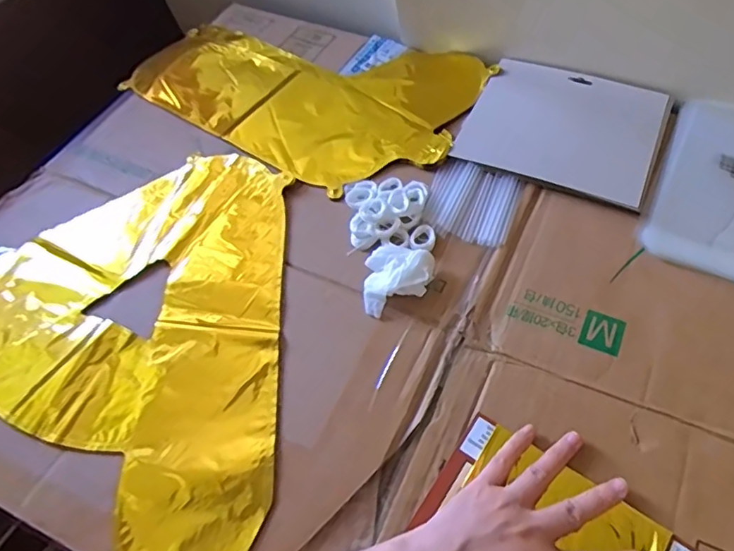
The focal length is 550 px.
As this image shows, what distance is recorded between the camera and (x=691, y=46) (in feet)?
1.83

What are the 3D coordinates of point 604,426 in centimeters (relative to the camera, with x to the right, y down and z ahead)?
(18.0, 11.4, 39.5)

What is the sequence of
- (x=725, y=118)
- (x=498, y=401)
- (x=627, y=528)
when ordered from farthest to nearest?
(x=725, y=118), (x=498, y=401), (x=627, y=528)

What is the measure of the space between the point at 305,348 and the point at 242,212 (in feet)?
0.53

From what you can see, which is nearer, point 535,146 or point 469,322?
point 469,322

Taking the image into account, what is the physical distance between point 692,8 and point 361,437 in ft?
1.86

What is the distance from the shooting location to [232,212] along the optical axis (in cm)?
56.0

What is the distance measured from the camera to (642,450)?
0.38 metres

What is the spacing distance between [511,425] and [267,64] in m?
0.51

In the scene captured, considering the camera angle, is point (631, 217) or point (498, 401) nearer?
point (498, 401)

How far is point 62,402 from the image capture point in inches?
19.61

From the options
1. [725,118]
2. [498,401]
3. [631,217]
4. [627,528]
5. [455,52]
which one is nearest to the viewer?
[627,528]

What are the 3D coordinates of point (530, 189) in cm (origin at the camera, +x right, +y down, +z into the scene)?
(16.2, -8.5, 51.4)

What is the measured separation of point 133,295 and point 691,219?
20.21 inches

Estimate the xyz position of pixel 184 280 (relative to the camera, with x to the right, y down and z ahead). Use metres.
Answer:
(-0.157, 0.002, 0.530)

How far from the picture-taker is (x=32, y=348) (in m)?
0.54

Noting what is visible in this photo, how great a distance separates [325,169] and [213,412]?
0.25 m

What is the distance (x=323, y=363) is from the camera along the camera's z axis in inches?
18.45

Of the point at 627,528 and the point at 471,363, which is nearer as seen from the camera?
the point at 627,528

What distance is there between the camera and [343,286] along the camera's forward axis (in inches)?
19.77

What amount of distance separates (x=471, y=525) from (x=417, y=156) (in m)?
0.34

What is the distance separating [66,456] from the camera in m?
0.48

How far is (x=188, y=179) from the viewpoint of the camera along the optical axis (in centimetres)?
59.4
